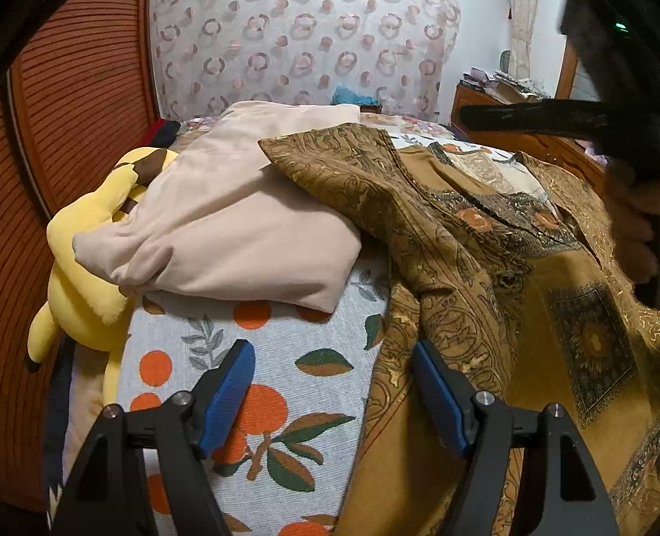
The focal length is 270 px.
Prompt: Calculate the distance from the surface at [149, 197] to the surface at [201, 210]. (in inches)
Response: About 2.1 inches apart.

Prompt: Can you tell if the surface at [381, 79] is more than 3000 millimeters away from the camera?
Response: no

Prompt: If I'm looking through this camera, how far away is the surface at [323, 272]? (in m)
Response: That's 0.134 meters.

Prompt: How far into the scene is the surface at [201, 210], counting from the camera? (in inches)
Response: That's 6.0 inches.

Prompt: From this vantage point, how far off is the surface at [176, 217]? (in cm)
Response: Depth: 14.4 centimeters.

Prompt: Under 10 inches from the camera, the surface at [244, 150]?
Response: yes

